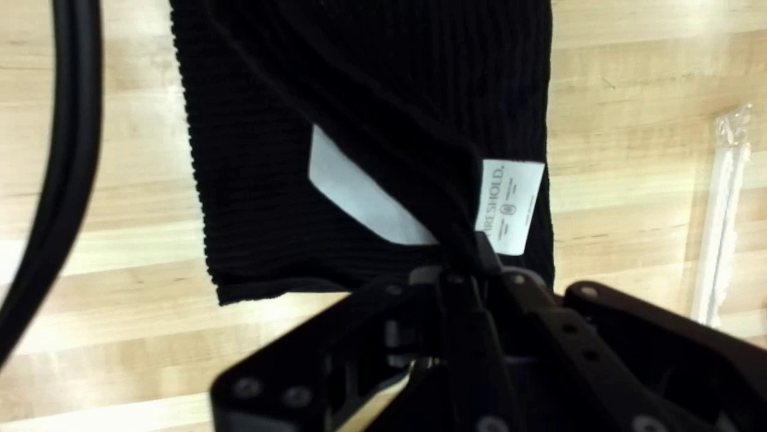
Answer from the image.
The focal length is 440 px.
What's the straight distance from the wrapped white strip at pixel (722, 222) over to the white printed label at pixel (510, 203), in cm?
The white printed label at pixel (510, 203) lies at a distance from the wrapped white strip at pixel (722, 222) of about 23.3 cm.
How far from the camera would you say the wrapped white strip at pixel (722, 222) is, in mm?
The distance from the camera to the wrapped white strip at pixel (722, 222) is 308 mm.
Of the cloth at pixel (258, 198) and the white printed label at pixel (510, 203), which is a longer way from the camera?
For the cloth at pixel (258, 198) versus the white printed label at pixel (510, 203), the deeper object is the cloth.
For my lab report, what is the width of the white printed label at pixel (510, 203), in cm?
To grasp the white printed label at pixel (510, 203), the gripper must open about 2.1 cm.
